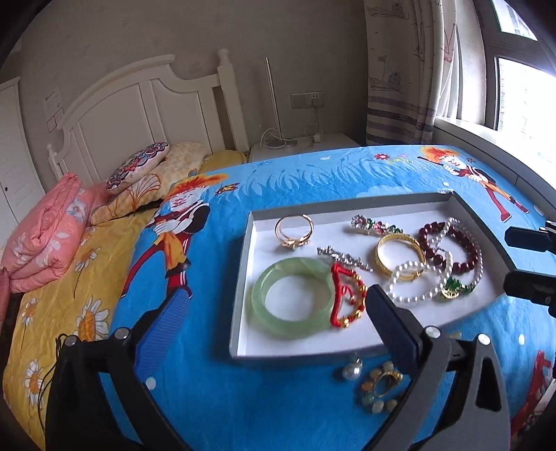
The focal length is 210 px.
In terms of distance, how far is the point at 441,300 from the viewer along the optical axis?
15.1cm

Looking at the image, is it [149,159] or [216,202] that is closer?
[216,202]

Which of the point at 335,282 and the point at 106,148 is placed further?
the point at 106,148

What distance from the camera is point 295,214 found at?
25.6 centimetres

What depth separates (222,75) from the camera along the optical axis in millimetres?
820

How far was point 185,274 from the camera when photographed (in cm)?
23.3

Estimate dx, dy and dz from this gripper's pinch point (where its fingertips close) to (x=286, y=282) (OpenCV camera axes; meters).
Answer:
(0.009, 0.018, 0.071)

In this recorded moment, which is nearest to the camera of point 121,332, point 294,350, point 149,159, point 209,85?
point 121,332

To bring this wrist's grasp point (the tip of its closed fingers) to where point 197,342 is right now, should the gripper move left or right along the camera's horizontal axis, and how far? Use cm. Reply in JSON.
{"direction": "left", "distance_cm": 7.2}

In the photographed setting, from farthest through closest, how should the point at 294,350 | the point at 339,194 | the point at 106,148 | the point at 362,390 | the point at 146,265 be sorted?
the point at 106,148, the point at 339,194, the point at 146,265, the point at 294,350, the point at 362,390

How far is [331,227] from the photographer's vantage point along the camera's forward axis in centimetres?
25.6

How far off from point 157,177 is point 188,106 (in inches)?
18.02

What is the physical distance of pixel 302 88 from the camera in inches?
36.82

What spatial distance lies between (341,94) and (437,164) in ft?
2.717

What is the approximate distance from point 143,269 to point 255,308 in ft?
0.609

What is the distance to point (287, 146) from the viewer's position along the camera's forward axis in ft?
3.218

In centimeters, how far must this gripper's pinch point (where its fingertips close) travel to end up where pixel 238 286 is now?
5.5

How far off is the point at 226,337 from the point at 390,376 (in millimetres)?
140

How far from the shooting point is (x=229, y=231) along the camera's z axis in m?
0.283

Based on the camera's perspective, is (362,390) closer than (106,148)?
Yes

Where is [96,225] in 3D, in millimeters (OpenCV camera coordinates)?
(-838, -12, 734)

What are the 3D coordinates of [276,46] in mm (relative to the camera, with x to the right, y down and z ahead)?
(-4, -908, 783)

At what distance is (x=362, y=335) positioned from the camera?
0.148 m

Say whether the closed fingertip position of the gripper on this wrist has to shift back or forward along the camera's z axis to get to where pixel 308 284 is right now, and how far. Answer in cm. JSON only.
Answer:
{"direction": "forward", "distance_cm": 6.6}

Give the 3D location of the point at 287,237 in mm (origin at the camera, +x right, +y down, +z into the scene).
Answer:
(12, 11, 247)

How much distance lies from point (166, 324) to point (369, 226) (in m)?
0.224

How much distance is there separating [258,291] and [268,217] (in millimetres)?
106
